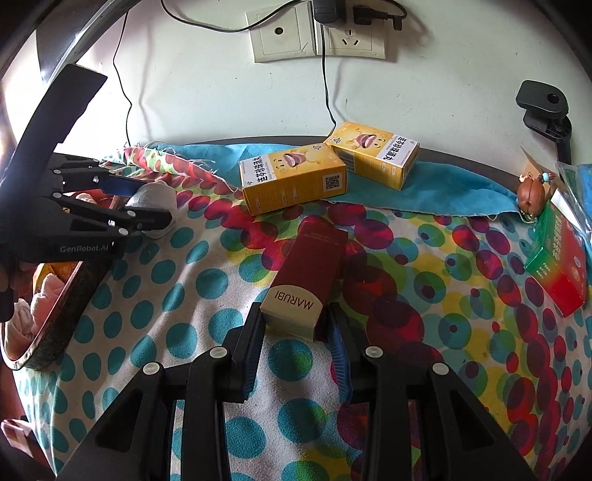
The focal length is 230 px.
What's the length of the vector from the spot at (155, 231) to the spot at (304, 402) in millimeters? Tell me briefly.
Roughly 184 mm.

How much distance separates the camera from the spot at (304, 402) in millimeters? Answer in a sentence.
The camera is 98 mm from the spot at (304, 402).

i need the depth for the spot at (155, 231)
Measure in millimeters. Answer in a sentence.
The depth is 181 mm.

